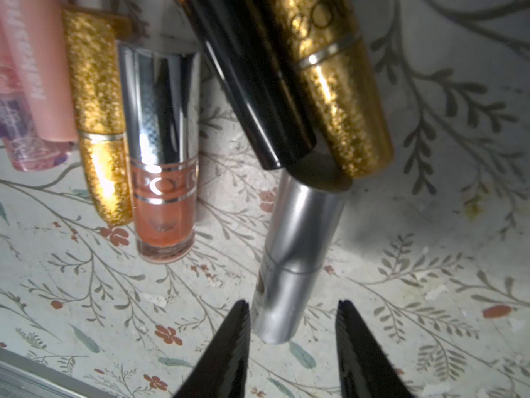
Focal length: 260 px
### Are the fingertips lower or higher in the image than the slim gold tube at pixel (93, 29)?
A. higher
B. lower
B. lower

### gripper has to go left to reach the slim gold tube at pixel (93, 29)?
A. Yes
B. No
A. Yes

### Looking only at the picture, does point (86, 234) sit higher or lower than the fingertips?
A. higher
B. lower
A. higher

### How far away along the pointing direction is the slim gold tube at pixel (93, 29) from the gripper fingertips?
1.9 cm.

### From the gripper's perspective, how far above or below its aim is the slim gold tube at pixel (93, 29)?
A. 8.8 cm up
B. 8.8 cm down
A. 8.8 cm up

